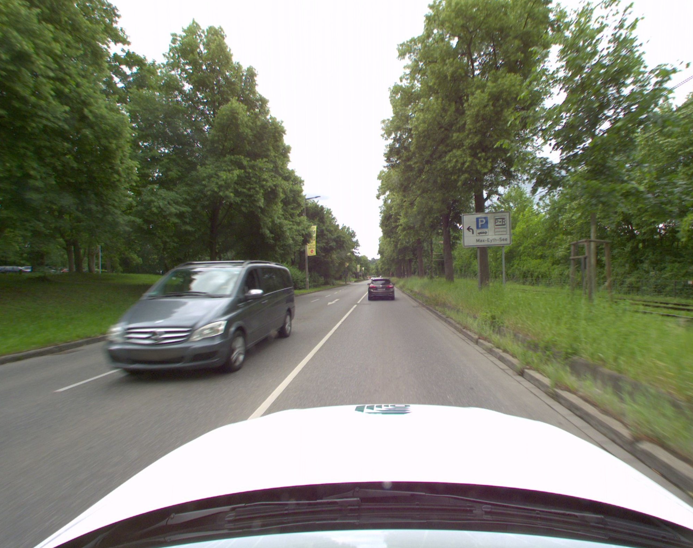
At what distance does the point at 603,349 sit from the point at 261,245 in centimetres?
2754

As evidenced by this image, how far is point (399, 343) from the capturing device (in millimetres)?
7493

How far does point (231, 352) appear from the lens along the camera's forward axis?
6177mm

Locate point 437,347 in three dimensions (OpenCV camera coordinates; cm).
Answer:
(198, 155, 708)

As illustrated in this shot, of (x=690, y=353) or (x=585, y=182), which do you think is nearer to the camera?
(x=690, y=353)

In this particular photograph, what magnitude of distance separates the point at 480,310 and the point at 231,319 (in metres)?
6.02

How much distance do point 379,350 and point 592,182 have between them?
215 inches

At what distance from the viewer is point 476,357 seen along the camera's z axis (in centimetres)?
609

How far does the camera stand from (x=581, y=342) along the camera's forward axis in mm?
4405

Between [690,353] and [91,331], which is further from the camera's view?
[91,331]

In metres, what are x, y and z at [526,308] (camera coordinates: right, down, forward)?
(3.53, 0.67, 6.27)

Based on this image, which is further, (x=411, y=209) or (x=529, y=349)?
(x=411, y=209)

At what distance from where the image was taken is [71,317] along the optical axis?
1264 cm

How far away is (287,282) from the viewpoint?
31.3ft

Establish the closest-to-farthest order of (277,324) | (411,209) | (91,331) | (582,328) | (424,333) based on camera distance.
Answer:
(582,328) → (277,324) → (424,333) → (91,331) → (411,209)

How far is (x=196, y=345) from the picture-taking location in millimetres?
6091

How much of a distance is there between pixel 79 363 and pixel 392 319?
838 centimetres

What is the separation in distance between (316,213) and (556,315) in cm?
4331

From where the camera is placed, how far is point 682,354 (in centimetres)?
284

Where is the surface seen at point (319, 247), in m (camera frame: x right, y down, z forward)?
(-3.43, -3.54, 46.07)

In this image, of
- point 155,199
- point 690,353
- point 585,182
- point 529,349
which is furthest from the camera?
point 155,199

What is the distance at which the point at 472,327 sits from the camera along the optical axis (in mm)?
8157

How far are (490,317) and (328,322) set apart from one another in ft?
18.3
